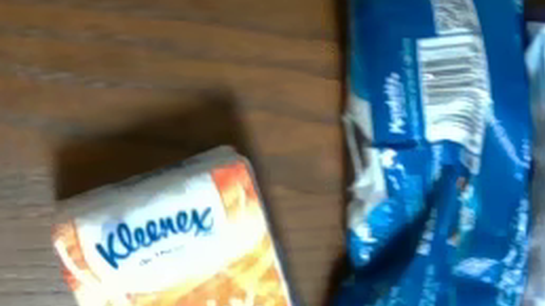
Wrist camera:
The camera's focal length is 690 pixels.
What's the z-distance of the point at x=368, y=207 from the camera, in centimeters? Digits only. 20.3
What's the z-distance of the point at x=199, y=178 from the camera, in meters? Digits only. 0.173
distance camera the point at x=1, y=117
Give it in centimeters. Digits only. 18.4
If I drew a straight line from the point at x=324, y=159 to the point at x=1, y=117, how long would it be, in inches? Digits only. 3.8
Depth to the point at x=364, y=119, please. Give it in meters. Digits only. 0.195
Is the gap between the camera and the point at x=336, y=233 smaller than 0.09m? nope
